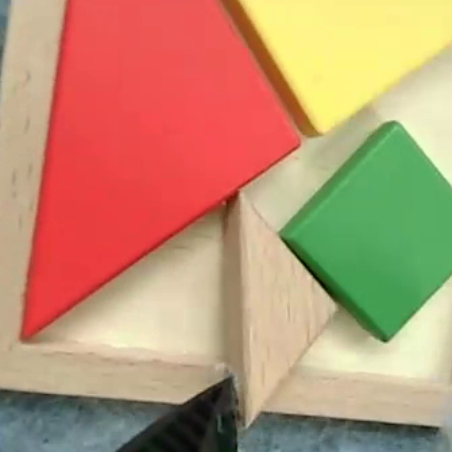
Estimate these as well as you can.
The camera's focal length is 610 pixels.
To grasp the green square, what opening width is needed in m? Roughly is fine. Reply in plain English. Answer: To grasp the green square, the gripper must open about 0.04m.
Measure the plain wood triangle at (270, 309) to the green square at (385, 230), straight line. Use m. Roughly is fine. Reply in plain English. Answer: The actual distance between the plain wood triangle at (270, 309) and the green square is close to 0.03m.
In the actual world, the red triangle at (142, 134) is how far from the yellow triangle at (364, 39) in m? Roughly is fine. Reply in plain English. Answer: The real-world distance between the red triangle at (142, 134) and the yellow triangle at (364, 39) is approximately 0.05m.
